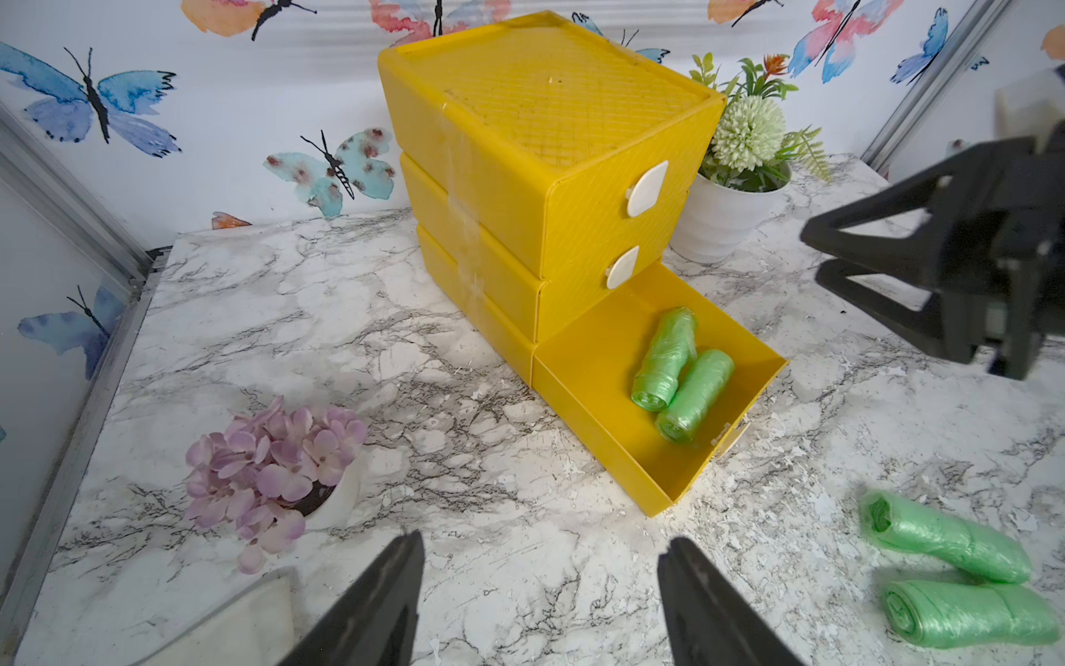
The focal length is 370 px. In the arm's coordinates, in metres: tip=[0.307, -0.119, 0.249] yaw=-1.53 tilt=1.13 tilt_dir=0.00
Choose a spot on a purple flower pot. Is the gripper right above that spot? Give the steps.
Purple flower pot: at (276, 468)
Going straight down, the gripper lands at: (515, 615)
Gap right in the picture: about -0.152 m
Gap up in the picture: about 0.063 m
Picture right, in the arm's axes = (cos(yaw), sin(yaw)) = (cos(-1.53), sin(-1.53)) = (0.041, -0.999)
Picture up, in the arm's axes = (-sin(yaw), cos(yaw)) = (0.999, 0.041)
Move = gap right * picture right + gap up * picture up = -0.152 * (0.041, -0.999) + 0.063 * (0.999, 0.041) = (0.057, 0.154) m
Target = tip + move = (0.307, -0.119) + (0.057, 0.154) = (0.364, 0.035) m
Distance to move = sqrt(0.057^2 + 0.154^2) = 0.164 m
Lined up (within 0.02 m)? 0.164 >= 0.02, so no
